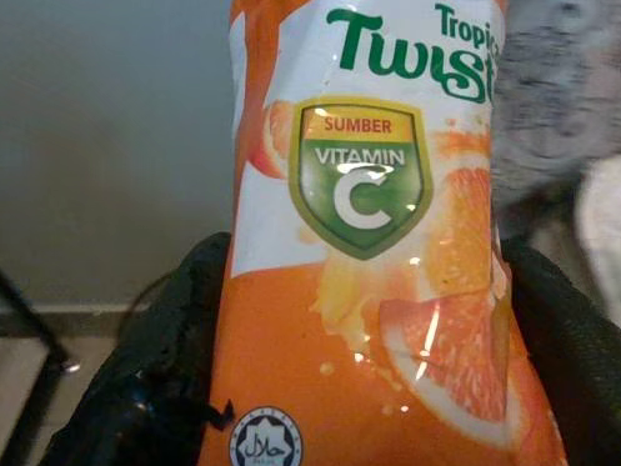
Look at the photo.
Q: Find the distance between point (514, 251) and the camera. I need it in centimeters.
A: 8.7
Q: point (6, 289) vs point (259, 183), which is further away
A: point (6, 289)
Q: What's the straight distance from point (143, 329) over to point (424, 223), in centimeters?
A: 4.0
